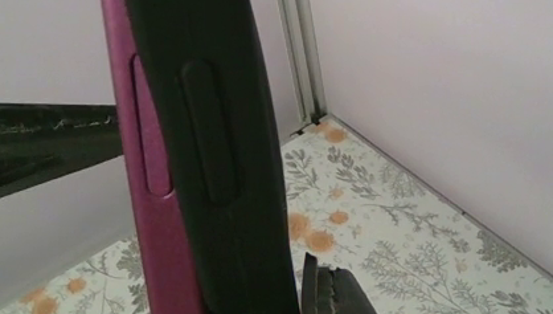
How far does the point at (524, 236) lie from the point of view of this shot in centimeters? Approximately 57.5 centimeters.
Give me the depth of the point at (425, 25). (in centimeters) Roughly 53.5 centimeters from the viewpoint.
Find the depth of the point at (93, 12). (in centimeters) It's roughly 59.4 centimeters from the lens.
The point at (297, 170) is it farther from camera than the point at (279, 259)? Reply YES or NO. YES.
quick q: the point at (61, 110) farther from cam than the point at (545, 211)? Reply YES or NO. NO.
